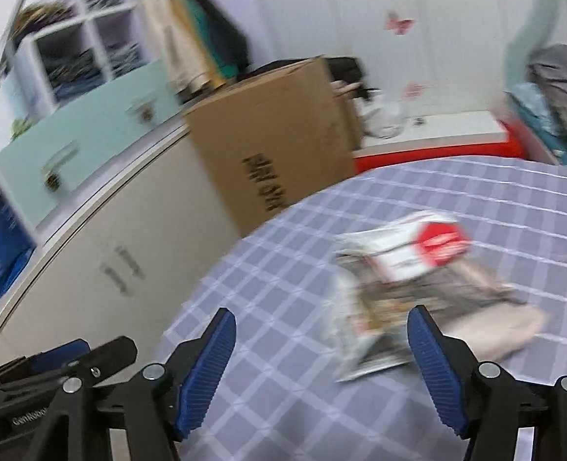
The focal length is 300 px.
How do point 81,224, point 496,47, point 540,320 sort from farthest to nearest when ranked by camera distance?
point 496,47, point 81,224, point 540,320

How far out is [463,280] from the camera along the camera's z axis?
213 millimetres

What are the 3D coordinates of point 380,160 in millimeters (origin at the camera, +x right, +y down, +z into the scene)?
(417, -309, 1246)

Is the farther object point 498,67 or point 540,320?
point 498,67

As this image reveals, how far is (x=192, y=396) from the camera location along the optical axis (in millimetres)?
72

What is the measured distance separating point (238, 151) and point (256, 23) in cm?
80.5

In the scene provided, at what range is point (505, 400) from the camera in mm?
51

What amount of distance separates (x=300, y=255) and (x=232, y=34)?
51.46 inches

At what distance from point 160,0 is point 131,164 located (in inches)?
28.32

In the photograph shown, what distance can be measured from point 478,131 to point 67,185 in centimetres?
154.7

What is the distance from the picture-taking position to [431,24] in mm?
1051

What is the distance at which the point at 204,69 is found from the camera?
1.066m

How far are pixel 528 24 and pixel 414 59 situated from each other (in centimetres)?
64.6

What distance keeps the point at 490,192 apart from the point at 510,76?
4.407ft

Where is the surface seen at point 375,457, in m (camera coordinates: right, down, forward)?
(0.052, 0.142, 0.142)

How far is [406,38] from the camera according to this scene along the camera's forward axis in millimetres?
1148

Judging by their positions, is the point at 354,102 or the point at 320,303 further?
the point at 354,102

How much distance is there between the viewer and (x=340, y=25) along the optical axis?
120.7 centimetres

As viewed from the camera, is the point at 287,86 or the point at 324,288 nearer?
the point at 324,288

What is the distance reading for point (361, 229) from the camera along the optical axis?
32.6cm

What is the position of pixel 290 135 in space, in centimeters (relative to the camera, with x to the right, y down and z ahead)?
(1.9, -29.7, 91.0)

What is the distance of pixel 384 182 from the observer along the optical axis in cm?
38.3

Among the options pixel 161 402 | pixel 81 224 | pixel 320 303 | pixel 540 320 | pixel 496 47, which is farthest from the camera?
pixel 496 47
